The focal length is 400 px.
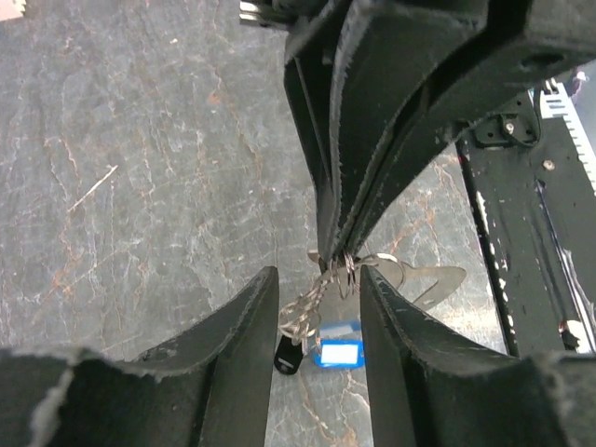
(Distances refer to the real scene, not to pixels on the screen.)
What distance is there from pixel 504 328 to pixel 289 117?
306 millimetres

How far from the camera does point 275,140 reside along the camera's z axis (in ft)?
1.460

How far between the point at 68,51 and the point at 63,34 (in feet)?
0.127

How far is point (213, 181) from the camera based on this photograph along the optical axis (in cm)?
42.9

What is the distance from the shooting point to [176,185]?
1.418 ft

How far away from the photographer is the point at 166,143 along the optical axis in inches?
18.10

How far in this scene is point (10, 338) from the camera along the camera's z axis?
14.79 inches

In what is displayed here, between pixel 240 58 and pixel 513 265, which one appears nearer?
pixel 513 265

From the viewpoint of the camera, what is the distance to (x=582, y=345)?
31.2 cm

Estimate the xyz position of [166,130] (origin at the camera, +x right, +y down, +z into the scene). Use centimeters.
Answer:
(-14.9, -10.6, 46.9)

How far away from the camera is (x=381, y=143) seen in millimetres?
111

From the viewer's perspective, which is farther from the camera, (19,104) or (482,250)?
(19,104)

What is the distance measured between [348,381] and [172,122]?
341 mm

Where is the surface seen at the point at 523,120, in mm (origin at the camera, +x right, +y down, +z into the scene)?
(237, -108, 407)

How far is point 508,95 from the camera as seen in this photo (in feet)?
0.299

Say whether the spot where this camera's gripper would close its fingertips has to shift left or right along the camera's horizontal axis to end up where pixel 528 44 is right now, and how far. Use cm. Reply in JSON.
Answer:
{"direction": "right", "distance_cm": 3.4}

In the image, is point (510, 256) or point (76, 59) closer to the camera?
point (510, 256)

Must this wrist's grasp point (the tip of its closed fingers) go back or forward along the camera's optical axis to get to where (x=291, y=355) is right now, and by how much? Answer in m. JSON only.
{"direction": "forward", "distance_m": 0.184}

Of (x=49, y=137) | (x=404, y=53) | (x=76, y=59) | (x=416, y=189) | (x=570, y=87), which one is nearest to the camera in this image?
(x=404, y=53)

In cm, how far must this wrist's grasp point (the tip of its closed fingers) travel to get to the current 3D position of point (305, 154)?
4.9

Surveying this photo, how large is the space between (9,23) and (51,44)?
8.9 centimetres

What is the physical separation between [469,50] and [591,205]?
1.229ft

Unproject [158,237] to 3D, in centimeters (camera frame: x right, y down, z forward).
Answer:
(-13.6, 1.3, 40.6)

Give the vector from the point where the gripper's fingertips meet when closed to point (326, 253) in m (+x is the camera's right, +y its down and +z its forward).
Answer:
(0.004, -0.007, 0.011)

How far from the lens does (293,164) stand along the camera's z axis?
1.402 feet

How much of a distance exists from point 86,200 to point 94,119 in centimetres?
11.3

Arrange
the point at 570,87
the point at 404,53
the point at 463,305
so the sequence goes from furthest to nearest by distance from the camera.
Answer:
the point at 570,87, the point at 463,305, the point at 404,53
